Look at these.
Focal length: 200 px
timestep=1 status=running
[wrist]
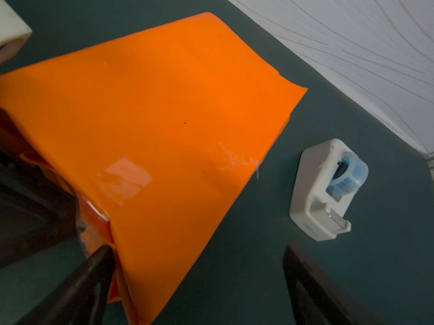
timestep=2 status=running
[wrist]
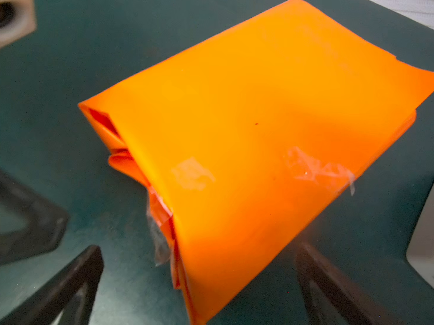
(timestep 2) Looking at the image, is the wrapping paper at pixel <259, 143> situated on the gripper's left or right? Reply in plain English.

Pretty sure it's right.

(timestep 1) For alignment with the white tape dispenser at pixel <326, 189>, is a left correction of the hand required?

no

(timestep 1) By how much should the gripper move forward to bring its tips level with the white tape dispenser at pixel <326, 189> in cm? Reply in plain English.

14.2 cm along the approach axis.

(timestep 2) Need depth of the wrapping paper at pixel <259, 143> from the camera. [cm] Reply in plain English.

Somewhere near 13.4 cm.

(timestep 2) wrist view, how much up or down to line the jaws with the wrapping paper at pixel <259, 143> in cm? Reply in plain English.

Approximately 2.8 cm up.

